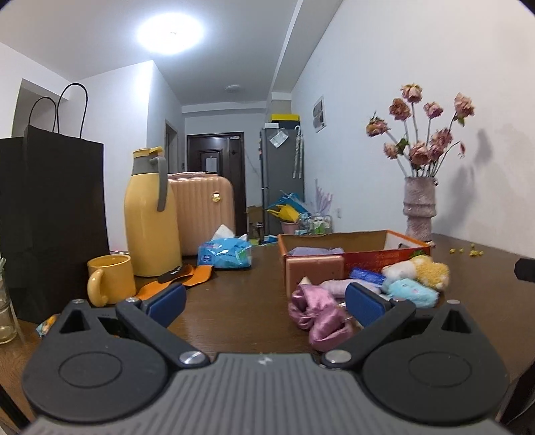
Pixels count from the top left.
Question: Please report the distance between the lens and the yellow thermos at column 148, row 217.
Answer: Estimated at 541 millimetres.

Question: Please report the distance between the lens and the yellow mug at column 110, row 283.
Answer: Estimated at 390 millimetres.

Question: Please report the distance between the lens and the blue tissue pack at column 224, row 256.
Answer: Estimated at 615 millimetres.

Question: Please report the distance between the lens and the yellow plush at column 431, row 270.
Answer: Estimated at 392 millimetres.

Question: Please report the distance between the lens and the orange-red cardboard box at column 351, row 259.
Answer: Estimated at 467 millimetres.

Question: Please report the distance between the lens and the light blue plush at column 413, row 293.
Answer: Estimated at 338 millimetres.

